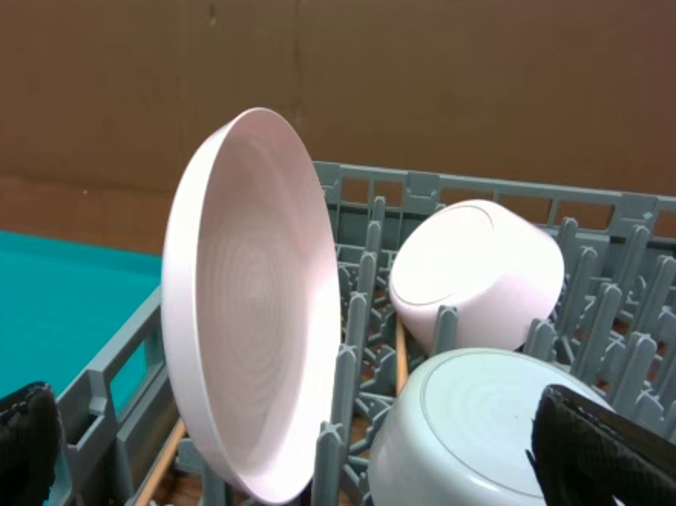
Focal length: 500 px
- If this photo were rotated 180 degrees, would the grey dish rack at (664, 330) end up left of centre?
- Yes
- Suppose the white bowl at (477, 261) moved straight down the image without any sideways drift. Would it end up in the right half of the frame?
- Yes
